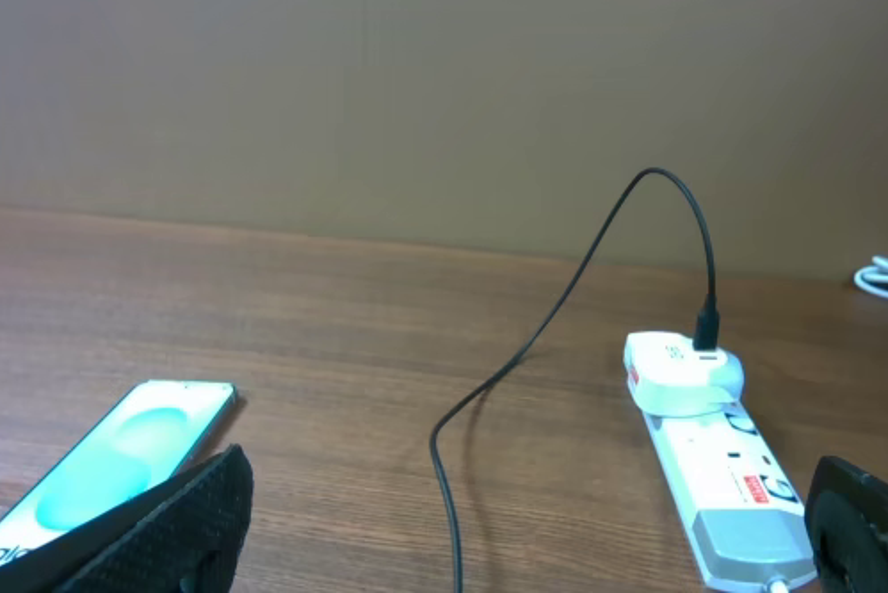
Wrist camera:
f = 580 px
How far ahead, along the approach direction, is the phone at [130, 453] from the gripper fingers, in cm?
18.7 centimeters
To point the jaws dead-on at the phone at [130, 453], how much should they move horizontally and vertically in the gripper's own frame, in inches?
9.2 inches left and 6.5 inches down
